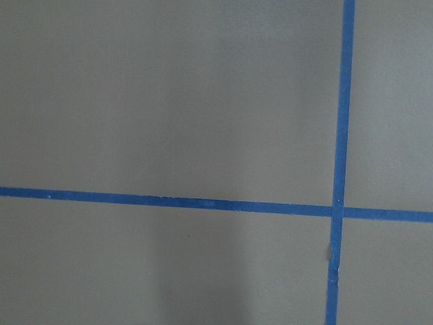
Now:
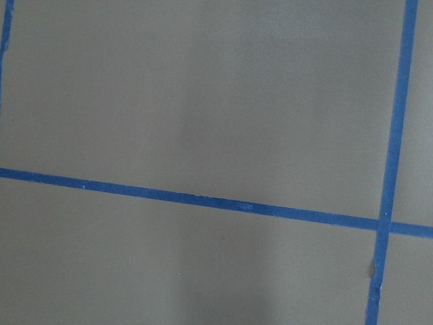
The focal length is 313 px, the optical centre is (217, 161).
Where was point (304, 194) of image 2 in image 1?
[262, 188]
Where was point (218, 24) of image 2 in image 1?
[168, 28]
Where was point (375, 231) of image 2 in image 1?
[330, 218]
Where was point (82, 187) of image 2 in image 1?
[48, 197]
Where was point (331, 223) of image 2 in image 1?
[289, 213]
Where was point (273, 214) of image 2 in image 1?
[234, 209]
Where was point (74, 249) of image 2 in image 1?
[46, 258]
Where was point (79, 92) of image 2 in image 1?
[36, 103]
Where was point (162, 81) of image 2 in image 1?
[117, 88]
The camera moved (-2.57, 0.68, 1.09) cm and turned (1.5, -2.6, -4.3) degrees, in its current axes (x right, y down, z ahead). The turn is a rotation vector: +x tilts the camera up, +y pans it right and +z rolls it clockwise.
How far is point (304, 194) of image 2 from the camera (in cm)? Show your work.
Same point in image 1: (262, 188)
Lens distortion: small
With the camera's turn undone = (262, 188) rotated by (-1.5, 2.6, 4.3) degrees = (274, 200)
Parallax in x = 274 − 304 = -30 px
Pixels from centre = 274 − 217 = 57 px
Depth = (focal length × move right − pixels from centre × move ahead) / parallax = (313 × (-2.57) − 57 × 1.09) / (-30) = (-804.41 − 62.13) / (-30) = -866.54 / (-30) = 28.9 cm
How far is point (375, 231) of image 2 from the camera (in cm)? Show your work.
Same point in image 1: (330, 218)
Lens distortion: small
With the camera's turn undone = (330, 218) rotated by (-1.5, 2.6, 4.3) degrees = (342, 237)
Parallax in x = 342 − 375 = -33 px
Pixels from centre = 342 − 217 = 125 px
Depth = (focal length × move right − pixels from centre × move ahead) / parallax = (313 × (-2.57) − 125 × 1.09) / (-33) = (-804.41 − 136.25) / (-33) = -940.66 / (-33) = 28.5 cm
